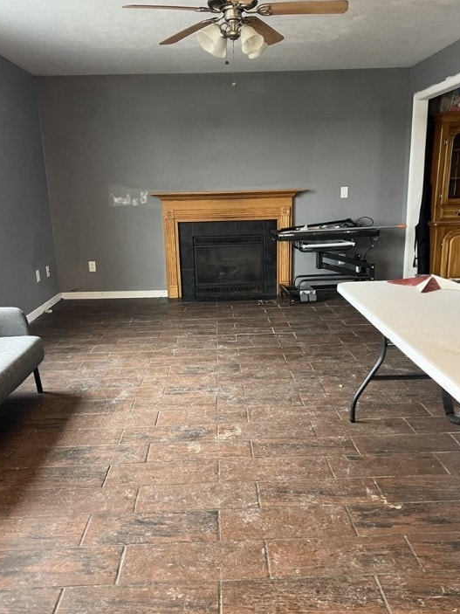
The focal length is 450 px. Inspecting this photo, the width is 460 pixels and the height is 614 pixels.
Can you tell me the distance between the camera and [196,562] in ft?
5.16

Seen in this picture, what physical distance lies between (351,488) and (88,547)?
1083mm

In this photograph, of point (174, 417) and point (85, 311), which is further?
point (85, 311)

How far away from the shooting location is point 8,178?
414 centimetres

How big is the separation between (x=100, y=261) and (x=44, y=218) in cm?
77

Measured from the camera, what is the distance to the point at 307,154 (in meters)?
5.17

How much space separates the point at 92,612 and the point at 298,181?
185 inches

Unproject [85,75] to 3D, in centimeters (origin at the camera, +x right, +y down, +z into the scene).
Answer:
(-156, -249, 491)

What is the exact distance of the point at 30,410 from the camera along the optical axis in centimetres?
272

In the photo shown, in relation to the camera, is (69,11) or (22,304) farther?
(22,304)

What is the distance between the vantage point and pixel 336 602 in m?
1.41

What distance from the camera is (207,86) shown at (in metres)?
4.98

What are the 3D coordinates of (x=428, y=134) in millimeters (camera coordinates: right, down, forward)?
(2247, -1959, 5181)

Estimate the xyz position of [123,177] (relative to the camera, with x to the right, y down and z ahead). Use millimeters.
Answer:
(-1217, -1475, 5190)

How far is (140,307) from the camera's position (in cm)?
499

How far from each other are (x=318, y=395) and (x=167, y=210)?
10.4 ft

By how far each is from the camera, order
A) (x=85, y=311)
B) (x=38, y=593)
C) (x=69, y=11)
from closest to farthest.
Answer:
(x=38, y=593) < (x=69, y=11) < (x=85, y=311)

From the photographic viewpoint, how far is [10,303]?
412cm

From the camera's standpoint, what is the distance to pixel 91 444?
2.33 metres

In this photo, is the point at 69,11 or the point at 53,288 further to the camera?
the point at 53,288

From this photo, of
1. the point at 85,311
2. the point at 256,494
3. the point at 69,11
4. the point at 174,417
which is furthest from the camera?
the point at 85,311

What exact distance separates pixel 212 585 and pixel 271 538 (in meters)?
0.29

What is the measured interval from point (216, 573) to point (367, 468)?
89 centimetres
